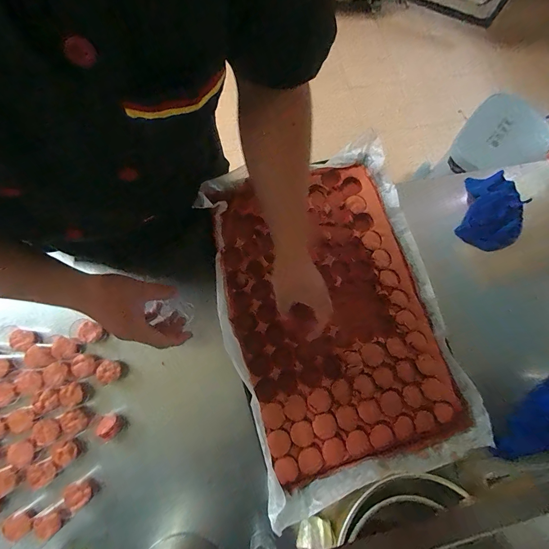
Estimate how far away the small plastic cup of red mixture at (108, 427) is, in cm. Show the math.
Endpoints: (117, 414), (100, 439)
True span ≈ 5.3 cm
Span in pixels = √((117 − 100)² + (439 − 414)²) = 30 px
Focal length ≈ 310 px
Depth = focal length × true span ÷ span in pixels = 310 × 5.3 ÷ 30 = 54.8 cm
